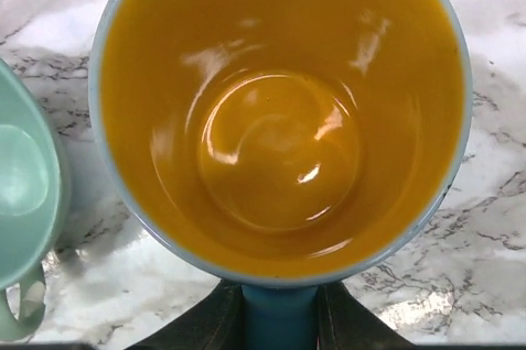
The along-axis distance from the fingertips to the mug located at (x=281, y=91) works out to 48 mm.
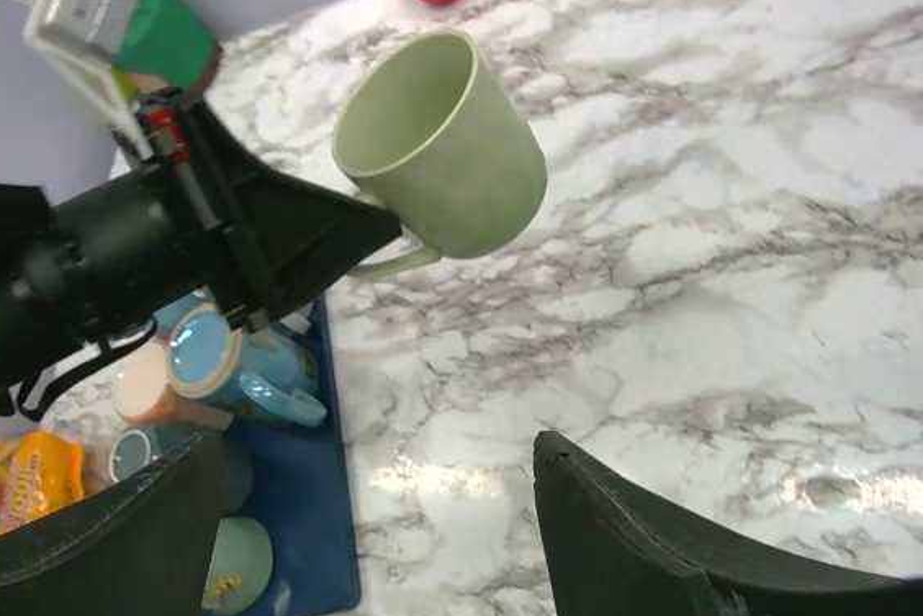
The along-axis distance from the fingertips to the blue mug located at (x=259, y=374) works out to 255 mm.
